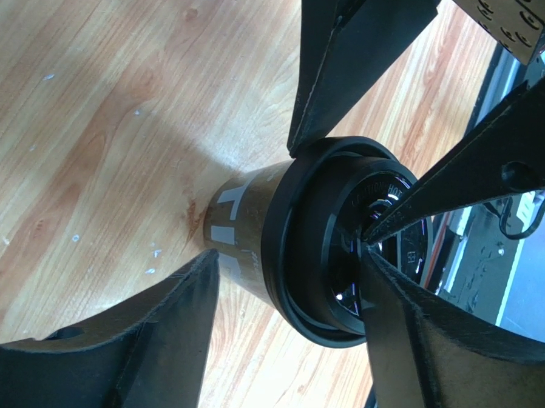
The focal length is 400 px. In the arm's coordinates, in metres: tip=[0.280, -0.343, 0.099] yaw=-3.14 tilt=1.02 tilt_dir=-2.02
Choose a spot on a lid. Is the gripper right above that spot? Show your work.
Lid: pixel (324, 246)
Spot straight below the gripper: (288, 263)
Gap right in the picture: about 0.004 m
Gap up in the picture: about 0.008 m
Picture right, in the arm's axes = (cos(yaw), sin(yaw)) = (cos(-3.14), sin(-3.14)) = (-1.000, -0.002)
Picture up, in the arm's axes = (-sin(yaw), cos(yaw)) = (0.002, -1.000)
Move = gap right * picture right + gap up * picture up = 0.004 * (-1.000, -0.002) + 0.008 * (0.002, -1.000) = (-0.004, -0.008) m
Target = tip + move = (0.280, -0.343) + (-0.004, -0.008) = (0.276, -0.351) m
Distance to move = sqrt((-0.004)^2 + (-0.008)^2) = 0.009 m
Lined up (within 0.02 m)? 0.009 < 0.02, so yes
